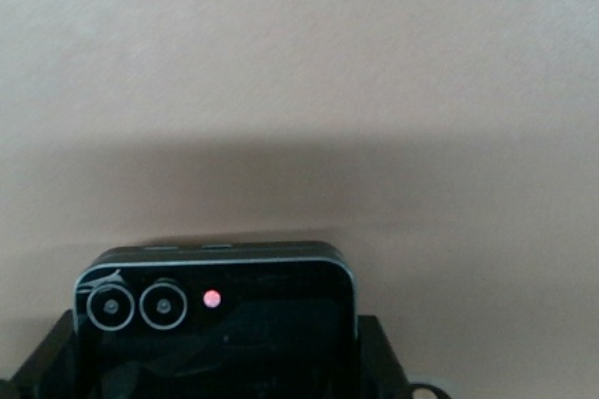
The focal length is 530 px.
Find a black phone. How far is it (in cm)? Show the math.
Pixel: (213, 342)
Edge pixels: (80, 350), (357, 344)
Apparent size = √((357 − 80)² + (350 − 344)²) = 277 px
True size ≈ 6.8 cm
Depth = focal length × true size / apparent size = 530 × 6.8 / 277 = 13.0 cm
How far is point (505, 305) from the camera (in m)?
0.176
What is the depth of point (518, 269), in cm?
17.5
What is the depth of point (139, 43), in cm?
16.2
